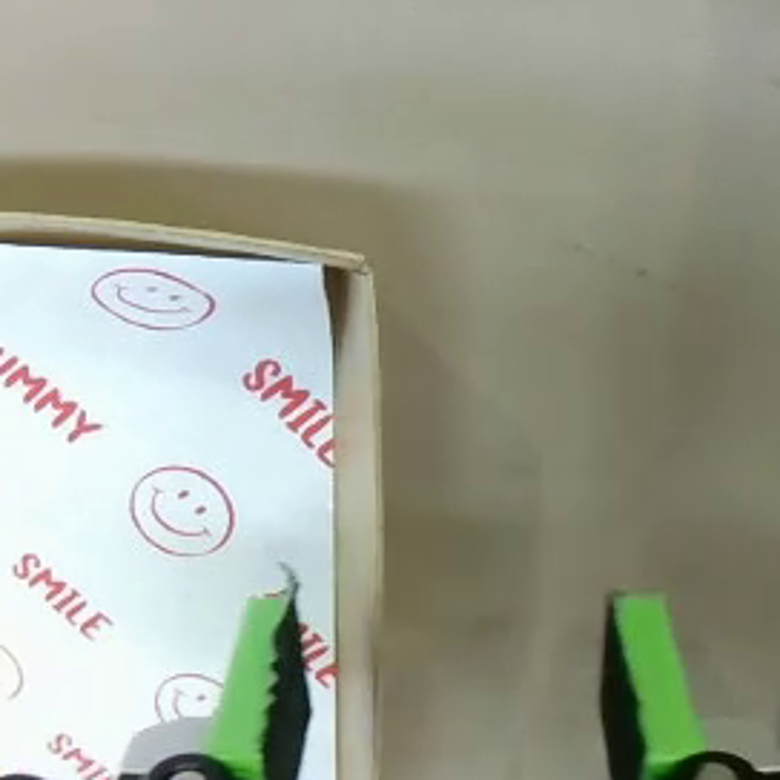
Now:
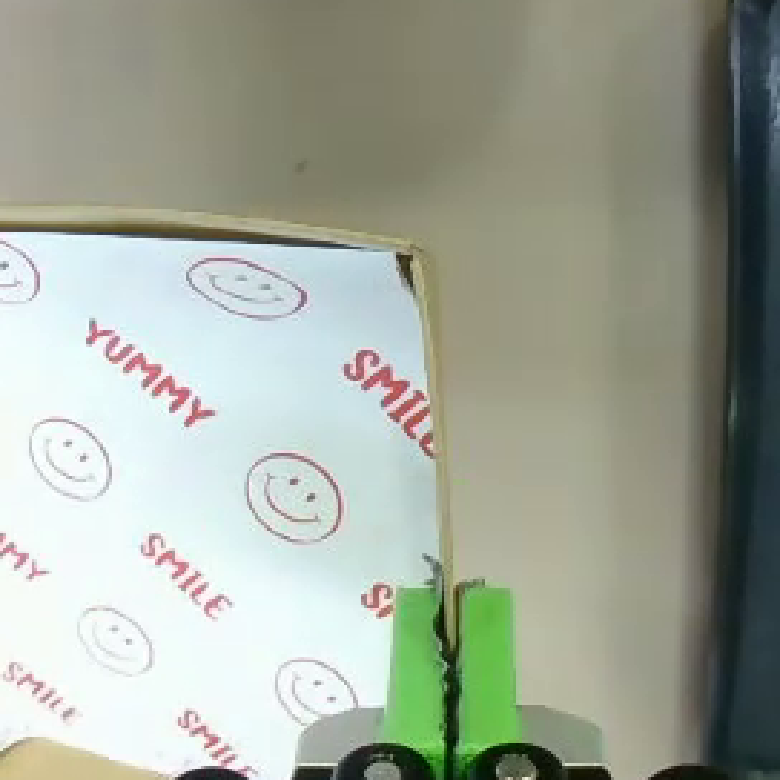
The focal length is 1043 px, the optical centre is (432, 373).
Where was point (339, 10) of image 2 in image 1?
out of view
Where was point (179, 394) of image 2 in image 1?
moved
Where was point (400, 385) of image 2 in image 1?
moved
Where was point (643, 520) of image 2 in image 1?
[778, 251]
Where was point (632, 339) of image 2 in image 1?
out of view
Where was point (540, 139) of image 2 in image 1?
out of view
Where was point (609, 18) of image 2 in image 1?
out of view
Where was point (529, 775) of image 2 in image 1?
on the gripper
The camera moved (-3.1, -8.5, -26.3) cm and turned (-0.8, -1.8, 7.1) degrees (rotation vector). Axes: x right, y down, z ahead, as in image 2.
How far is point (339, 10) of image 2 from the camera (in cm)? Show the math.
Match in image 1: out of view, so can't triangulate
Estimated depth ≈ 34.2 cm
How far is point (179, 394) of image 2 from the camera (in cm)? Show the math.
Match in image 1: it moved, so can't triangulate
Estimated depth ≈ 15.0 cm
